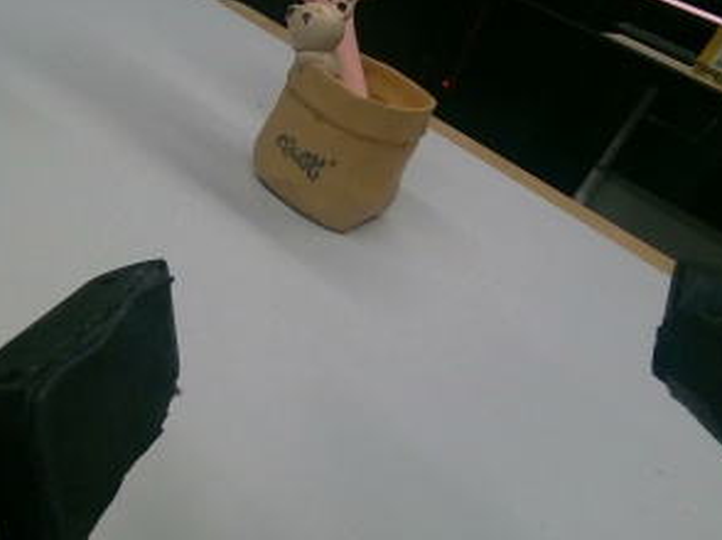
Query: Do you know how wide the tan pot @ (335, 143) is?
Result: About 74 millimetres.
